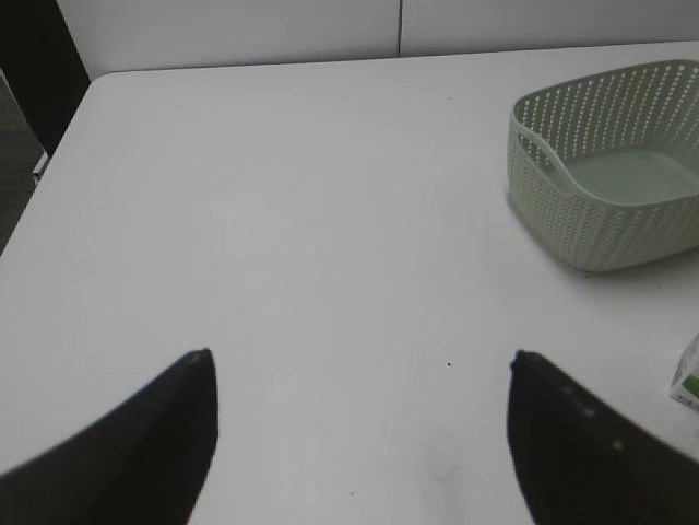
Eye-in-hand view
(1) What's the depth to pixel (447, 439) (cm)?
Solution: around 35.9 cm
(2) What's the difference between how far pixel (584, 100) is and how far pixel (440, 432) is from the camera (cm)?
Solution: around 13.0 cm
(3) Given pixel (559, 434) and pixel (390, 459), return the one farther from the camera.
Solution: pixel (390, 459)
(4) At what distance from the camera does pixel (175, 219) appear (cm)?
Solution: around 50.5 cm
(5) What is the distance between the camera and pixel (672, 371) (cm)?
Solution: around 38.9 cm
